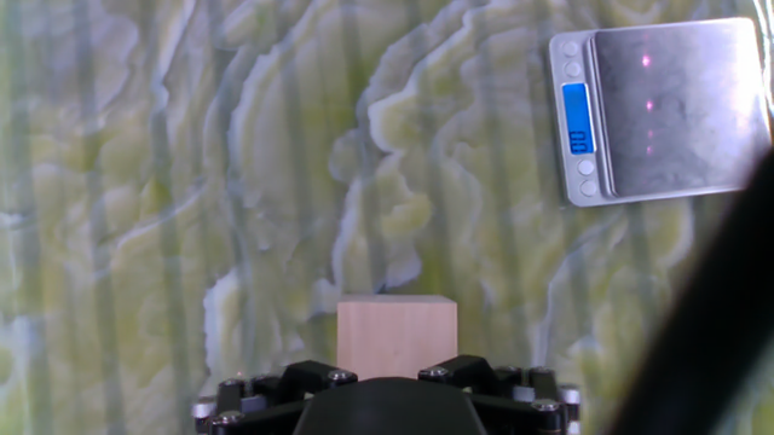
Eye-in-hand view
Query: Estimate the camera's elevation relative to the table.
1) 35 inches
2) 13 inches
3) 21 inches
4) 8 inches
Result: 2
